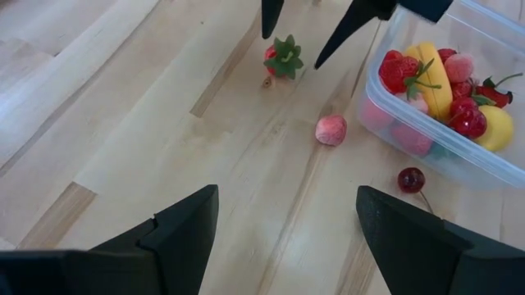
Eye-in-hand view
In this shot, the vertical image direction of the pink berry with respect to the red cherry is up.
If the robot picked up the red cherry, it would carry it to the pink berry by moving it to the left in the frame.
